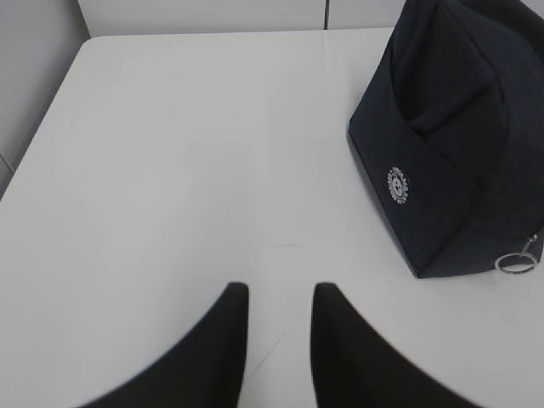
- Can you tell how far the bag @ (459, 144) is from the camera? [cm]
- Around 30.7 cm
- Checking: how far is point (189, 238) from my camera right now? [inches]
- Around 16.3 in
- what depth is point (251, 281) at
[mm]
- Around 380 mm
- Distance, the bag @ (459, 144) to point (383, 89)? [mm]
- Around 125 mm
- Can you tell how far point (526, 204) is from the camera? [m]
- Around 0.285 m
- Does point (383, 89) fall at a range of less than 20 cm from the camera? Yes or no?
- No
